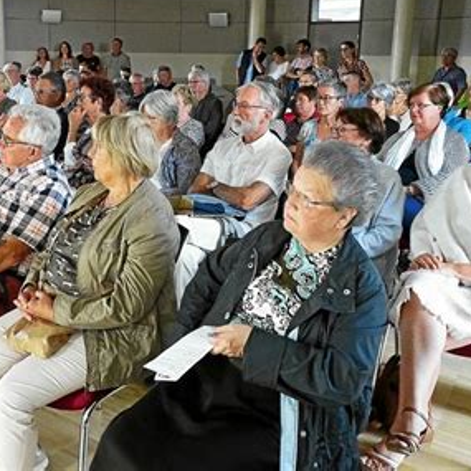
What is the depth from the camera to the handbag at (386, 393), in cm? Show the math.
Opposite edges: (393, 354), (382, 431)
Real size parallel to the image plane ≈ 27.8 cm
Size in the image = √((393 − 382)² + (431 − 354)²) = 78 px
Focal length ≈ 670 px
Distance from the camera = focal length × real size ÷ size in the image = 670 × 27.8 ÷ 78 = 238.8 cm
